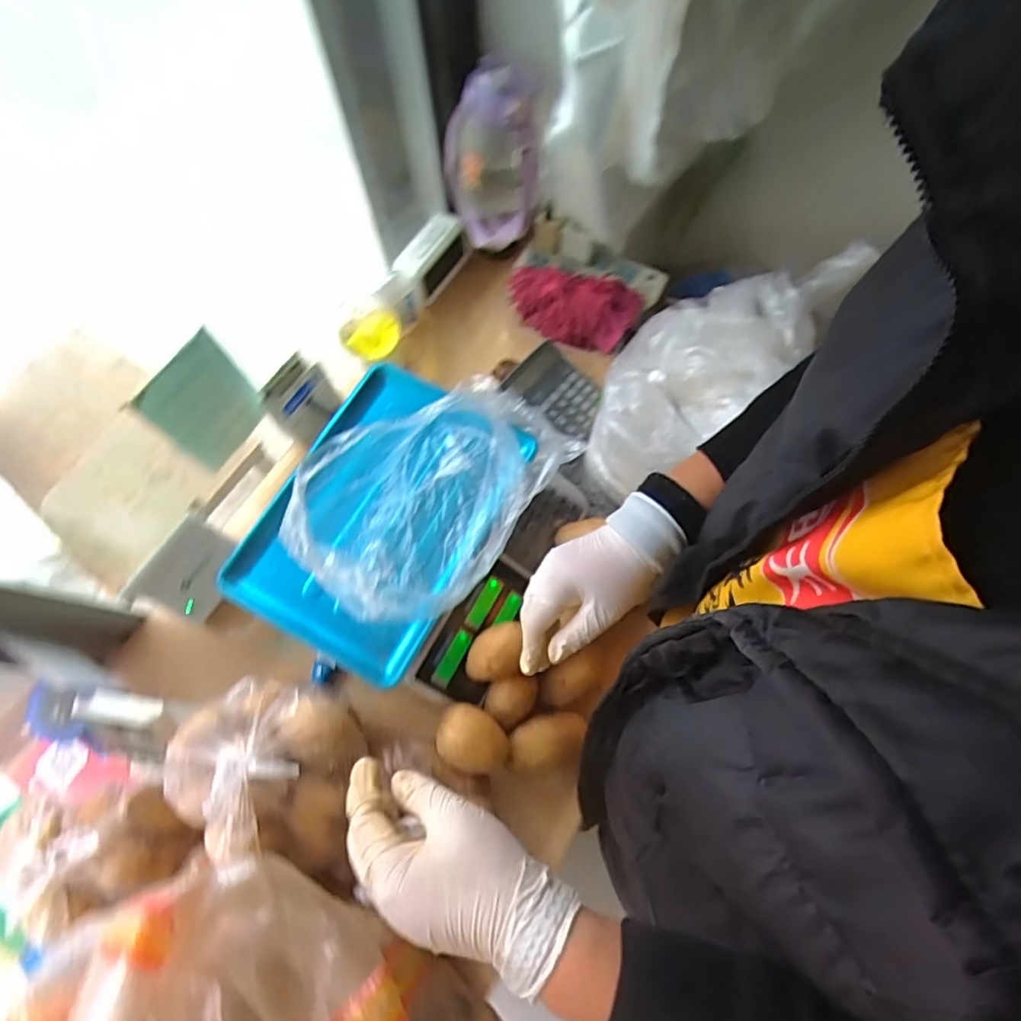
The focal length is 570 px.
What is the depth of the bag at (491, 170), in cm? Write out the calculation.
Edges: (491, 62), (491, 254)
Real span ~ 26.5 cm
Span in the image = 254 - 62 = 192 px
Distance from the camera = focal length * real span / span in the image = 570 * 26.5 / 192 = 78.7 cm
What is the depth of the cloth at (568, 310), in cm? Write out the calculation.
Edges: (509, 291), (641, 319)
Real span ~ 20.2 cm
Span in the image = sqrt((641 - 509)**2 + (319 - 291)**2) = 135 px
Distance from the camera = focal length * real span / span in the image = 570 * 20.2 / 135 = 85.3 cm
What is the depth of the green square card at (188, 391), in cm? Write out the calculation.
Edges: (165, 364), (245, 441)
Real span ~ 13.0 cm
Span in the image = sqrt((245 - 165)**2 + (441 - 364)**2) = 111 px
Distance from the camera = focal length * real span / span in the image = 570 * 13.0 / 111 = 66.8 cm
